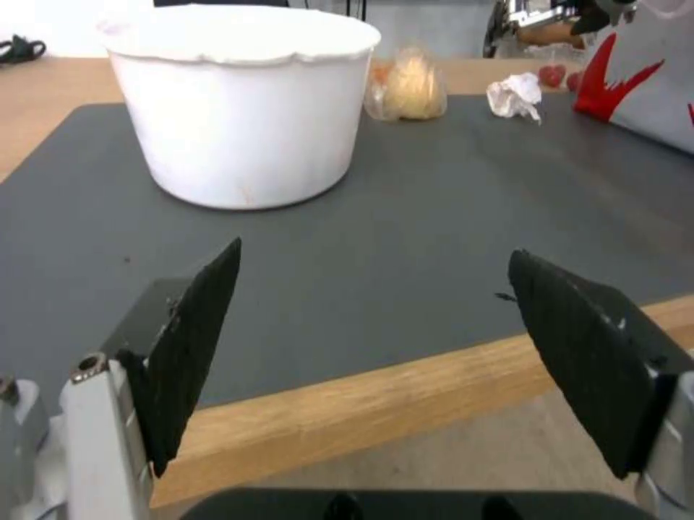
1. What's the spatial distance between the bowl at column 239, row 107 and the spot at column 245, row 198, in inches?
2.2 inches.
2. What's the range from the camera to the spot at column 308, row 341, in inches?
7.5 inches.
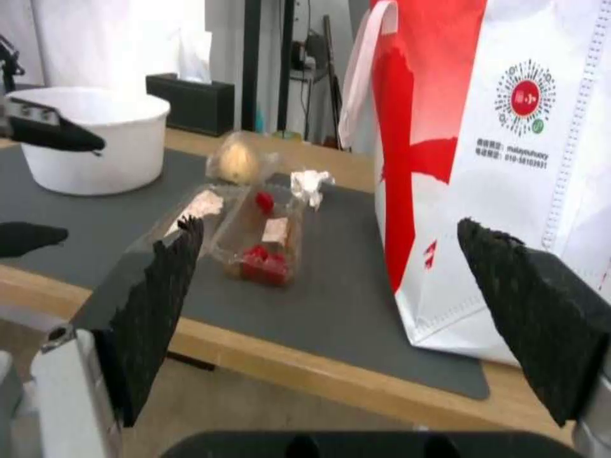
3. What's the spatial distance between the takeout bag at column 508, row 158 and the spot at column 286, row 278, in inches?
9.4 inches.
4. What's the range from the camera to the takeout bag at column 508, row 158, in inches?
10.4 inches.
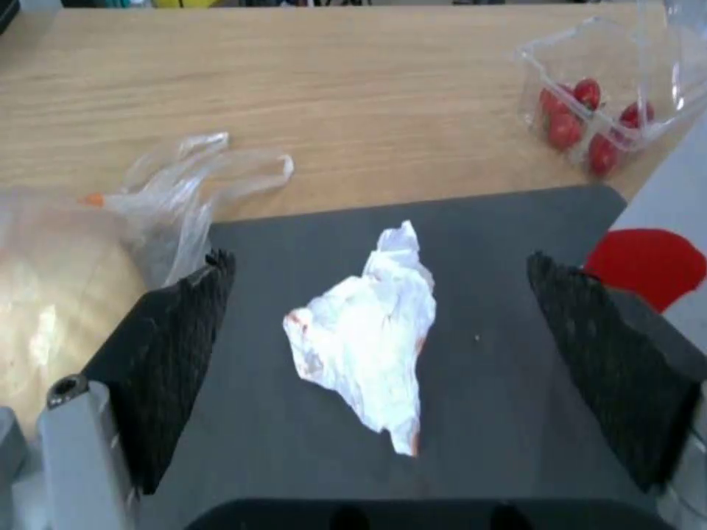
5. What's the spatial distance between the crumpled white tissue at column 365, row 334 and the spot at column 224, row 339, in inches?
3.3 inches.
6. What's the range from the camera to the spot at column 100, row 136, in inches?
10.9 inches.
